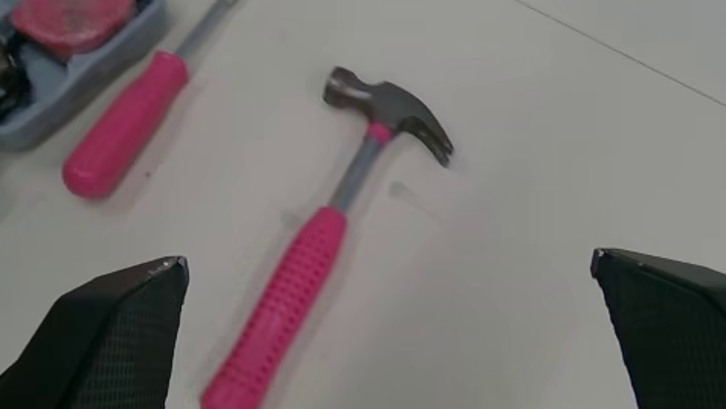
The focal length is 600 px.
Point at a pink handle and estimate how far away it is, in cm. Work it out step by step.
Location: (232, 397)
Opposite edges: (258, 303), (301, 326)
Span in pixels = √((301 - 258)² + (326 - 303)²) = 49 px
Physical span ≈ 2.1 cm
Distance from the camera = focal length × physical span / span in pixels = 600 × 2.1 / 49 = 25.7 cm
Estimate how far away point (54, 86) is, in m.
0.307
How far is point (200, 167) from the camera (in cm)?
30.3
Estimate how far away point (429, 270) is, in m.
0.286
